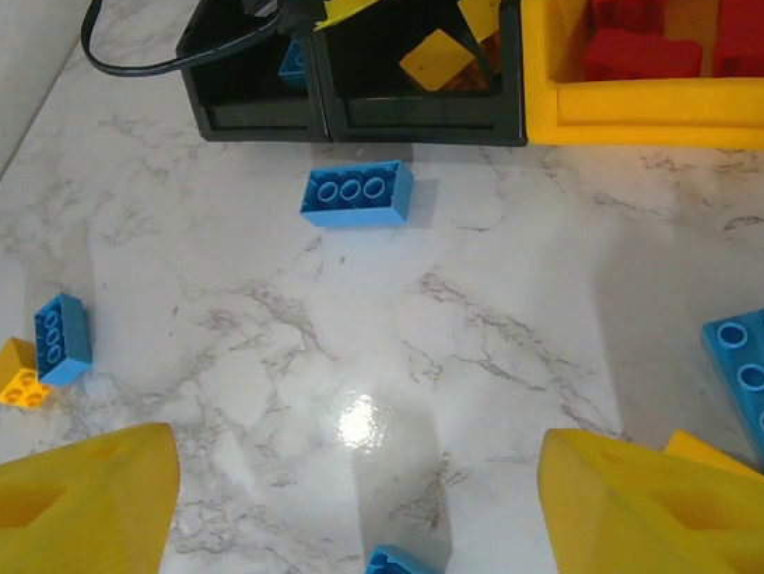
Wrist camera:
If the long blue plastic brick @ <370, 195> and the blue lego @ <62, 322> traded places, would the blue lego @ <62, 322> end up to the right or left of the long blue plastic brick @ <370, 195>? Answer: right
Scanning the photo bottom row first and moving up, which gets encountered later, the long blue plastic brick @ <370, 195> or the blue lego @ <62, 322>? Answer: the long blue plastic brick
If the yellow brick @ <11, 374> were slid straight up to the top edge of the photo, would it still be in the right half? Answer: no
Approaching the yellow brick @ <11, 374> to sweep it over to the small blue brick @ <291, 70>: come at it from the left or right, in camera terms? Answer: left
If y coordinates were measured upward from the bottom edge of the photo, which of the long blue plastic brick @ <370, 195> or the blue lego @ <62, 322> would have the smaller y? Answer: the blue lego
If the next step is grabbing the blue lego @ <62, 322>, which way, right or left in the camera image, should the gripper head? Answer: left
